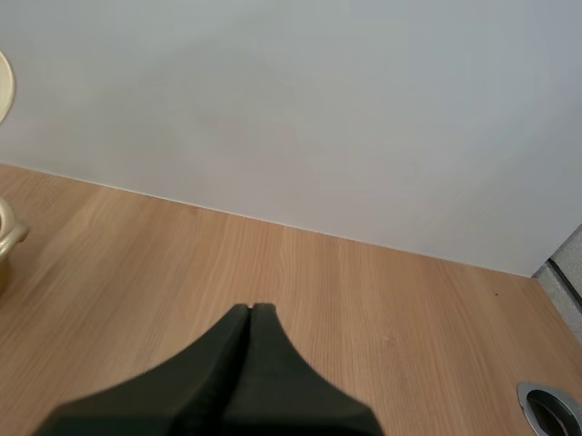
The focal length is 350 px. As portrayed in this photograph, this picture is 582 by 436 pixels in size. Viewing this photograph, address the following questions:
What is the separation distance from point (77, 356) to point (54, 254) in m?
0.138

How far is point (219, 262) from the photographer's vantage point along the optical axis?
1.440 feet

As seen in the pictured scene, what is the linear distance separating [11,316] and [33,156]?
0.253 metres

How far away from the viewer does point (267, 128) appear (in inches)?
17.06

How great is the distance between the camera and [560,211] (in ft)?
1.575

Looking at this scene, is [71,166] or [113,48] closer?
[113,48]

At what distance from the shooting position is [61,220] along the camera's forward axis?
1.428 feet

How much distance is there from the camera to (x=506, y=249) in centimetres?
52.7

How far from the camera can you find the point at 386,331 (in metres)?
0.415

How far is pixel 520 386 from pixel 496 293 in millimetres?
146

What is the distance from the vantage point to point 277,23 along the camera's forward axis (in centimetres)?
36.2

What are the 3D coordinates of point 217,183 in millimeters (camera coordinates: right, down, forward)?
(-104, -53, 487)

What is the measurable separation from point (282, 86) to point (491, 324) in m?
0.404

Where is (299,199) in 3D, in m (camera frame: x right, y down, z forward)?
(0.009, -0.031, 0.494)

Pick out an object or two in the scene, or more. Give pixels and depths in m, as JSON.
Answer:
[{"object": "pot handle", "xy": [10, 238], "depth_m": 0.285}]

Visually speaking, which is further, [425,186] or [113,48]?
[425,186]

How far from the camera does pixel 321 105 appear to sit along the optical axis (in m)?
0.412

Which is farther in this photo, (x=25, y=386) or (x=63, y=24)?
(x=63, y=24)
